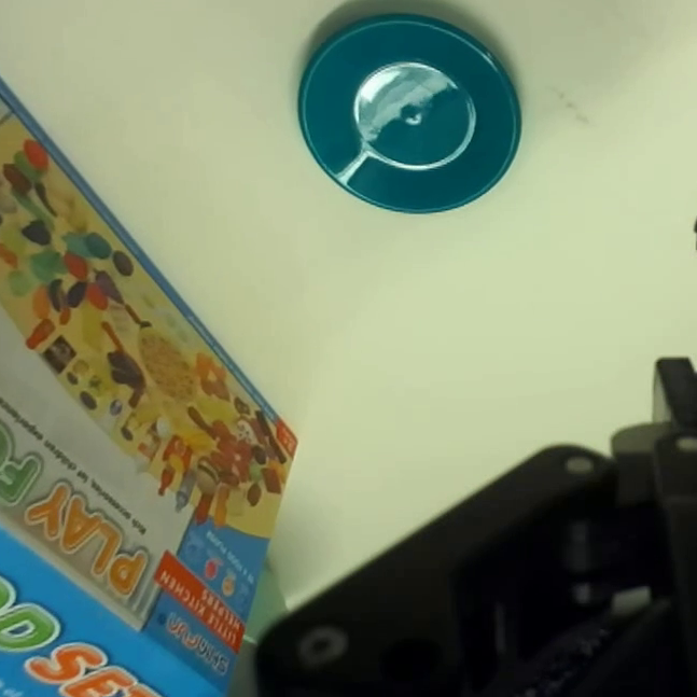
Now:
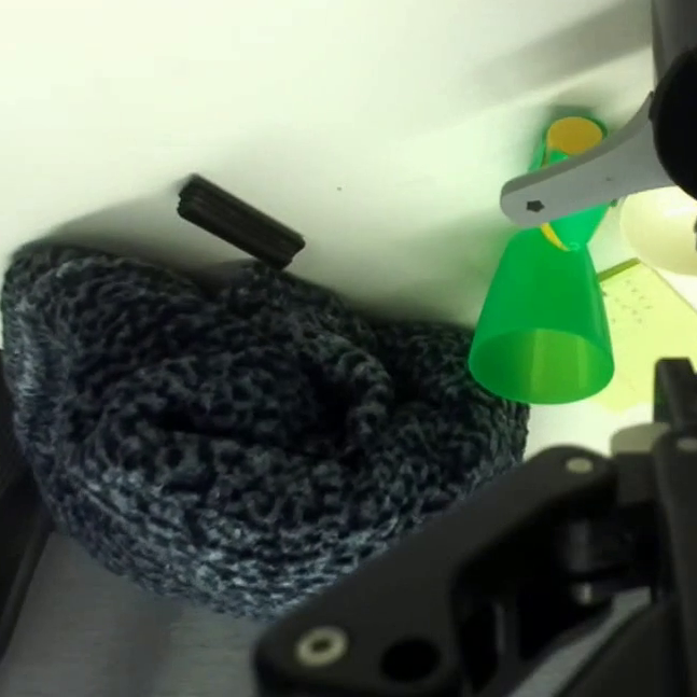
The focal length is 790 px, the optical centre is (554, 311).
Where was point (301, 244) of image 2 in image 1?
hidden
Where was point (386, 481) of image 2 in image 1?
out of view
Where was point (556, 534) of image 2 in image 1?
on the gripper
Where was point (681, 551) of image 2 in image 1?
on the gripper
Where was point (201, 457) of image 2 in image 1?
out of view
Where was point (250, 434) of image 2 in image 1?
out of view
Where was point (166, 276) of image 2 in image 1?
hidden
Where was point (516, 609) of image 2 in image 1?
on the gripper
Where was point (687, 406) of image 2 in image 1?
on the gripper
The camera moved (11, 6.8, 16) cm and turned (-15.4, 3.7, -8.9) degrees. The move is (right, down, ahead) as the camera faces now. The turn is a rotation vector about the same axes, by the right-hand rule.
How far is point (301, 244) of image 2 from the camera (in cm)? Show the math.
Same point in image 1: hidden, so can't triangulate
Depth ~ 46.2 cm
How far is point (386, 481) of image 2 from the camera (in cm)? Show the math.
Same point in image 1: out of view, so can't triangulate
Depth ~ 39.6 cm
